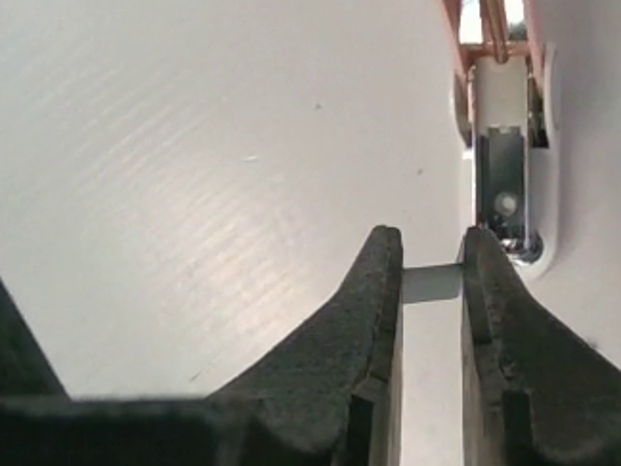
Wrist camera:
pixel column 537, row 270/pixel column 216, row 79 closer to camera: Pixel column 537, row 270
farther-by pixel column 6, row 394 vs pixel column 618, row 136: 81 mm
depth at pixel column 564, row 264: 221 mm
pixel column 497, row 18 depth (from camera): 192 mm
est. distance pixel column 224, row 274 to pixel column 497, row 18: 117 mm
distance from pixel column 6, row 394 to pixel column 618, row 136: 214 mm
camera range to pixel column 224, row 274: 261 mm
